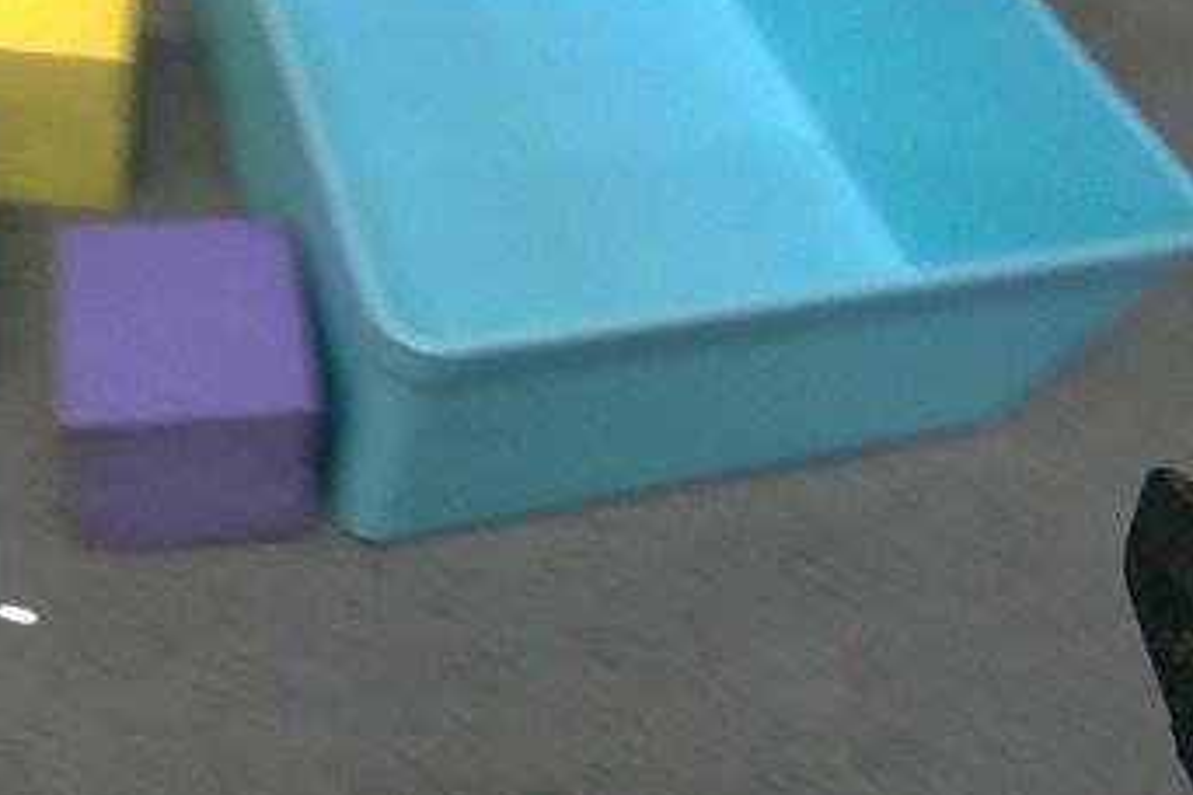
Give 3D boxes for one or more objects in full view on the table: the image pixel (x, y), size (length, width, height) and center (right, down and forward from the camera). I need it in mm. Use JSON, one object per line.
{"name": "purple cube", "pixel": [190, 395], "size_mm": [60, 59, 61], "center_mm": [-103, 1, 340]}

